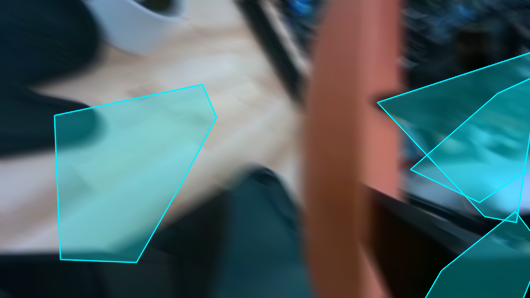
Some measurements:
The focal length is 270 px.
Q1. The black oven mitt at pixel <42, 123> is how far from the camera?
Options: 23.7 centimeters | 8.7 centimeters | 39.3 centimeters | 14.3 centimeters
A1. 23.7 centimeters

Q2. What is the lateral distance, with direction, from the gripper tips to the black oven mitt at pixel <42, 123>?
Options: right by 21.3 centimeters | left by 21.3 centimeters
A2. left by 21.3 centimeters

